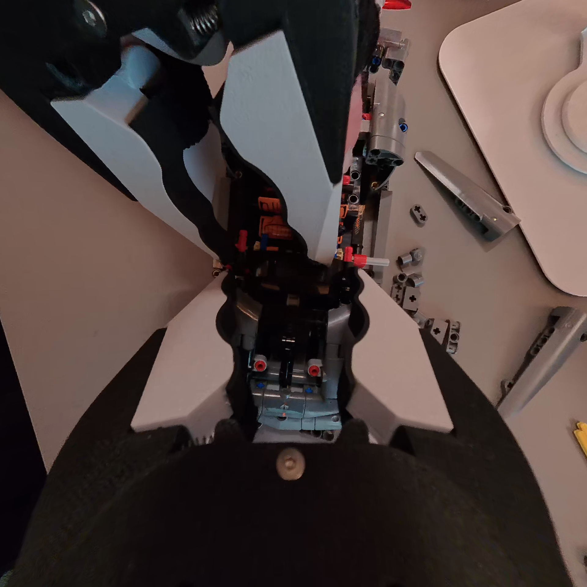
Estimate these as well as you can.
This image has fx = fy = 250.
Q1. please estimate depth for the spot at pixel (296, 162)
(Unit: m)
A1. 0.075

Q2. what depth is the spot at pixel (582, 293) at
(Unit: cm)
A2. 17.4

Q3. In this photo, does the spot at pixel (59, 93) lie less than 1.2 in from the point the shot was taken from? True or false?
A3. False.

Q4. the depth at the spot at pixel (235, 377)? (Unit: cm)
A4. 7.2

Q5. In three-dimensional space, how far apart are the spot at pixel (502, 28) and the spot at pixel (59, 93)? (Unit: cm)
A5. 30.0

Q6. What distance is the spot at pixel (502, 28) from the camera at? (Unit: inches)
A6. 7.6

